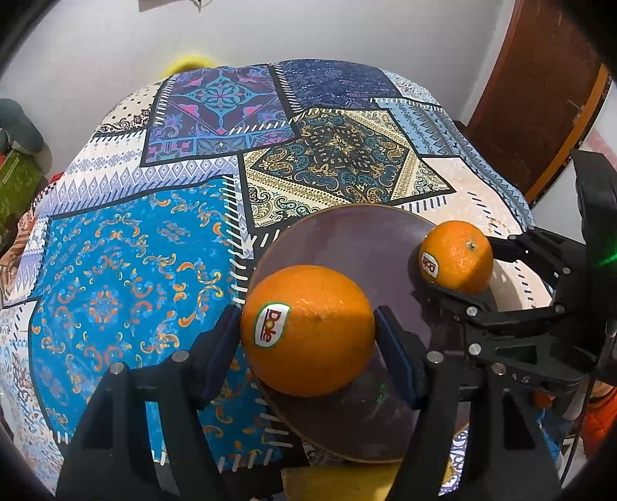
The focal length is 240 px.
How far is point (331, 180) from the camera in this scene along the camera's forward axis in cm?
22.9

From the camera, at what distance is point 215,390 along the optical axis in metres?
0.066

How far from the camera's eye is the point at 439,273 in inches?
5.64

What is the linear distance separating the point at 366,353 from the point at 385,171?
21.9cm

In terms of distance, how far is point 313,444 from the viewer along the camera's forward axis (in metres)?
0.093

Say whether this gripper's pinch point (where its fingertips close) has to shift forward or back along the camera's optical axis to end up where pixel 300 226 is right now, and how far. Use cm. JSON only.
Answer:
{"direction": "forward", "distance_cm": 4.5}

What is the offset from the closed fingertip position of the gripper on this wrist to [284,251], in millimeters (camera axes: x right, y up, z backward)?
(-17, 33, -32)

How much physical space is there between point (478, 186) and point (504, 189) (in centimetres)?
7.5

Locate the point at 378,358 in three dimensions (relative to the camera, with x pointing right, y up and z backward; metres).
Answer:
(0.045, -0.072, -0.138)

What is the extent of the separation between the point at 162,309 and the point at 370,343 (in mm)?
136

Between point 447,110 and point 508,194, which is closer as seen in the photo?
point 508,194

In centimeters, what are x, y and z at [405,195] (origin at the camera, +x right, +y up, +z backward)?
(10.3, 5.6, -23.5)

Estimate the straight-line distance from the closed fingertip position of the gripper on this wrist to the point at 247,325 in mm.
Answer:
42

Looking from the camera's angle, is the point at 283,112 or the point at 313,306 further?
the point at 283,112

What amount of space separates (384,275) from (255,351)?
0.115 metres

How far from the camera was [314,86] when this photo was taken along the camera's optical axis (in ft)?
1.062

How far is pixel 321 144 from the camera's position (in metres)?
0.253

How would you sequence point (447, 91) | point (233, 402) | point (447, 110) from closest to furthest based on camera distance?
point (233, 402)
point (447, 91)
point (447, 110)

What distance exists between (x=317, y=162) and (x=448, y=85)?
1.802 metres

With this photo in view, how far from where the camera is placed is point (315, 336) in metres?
0.091

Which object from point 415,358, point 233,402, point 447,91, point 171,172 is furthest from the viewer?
point 447,91

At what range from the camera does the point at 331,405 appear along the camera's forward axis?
0.382 ft

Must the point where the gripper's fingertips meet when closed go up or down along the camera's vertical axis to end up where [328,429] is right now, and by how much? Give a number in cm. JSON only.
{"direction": "down", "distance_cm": 6.5}

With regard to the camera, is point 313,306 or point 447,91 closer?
point 313,306

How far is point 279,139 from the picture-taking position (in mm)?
270

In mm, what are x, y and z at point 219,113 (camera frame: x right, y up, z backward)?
(-125, 189, -277)

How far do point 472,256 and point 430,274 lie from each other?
1.34 inches
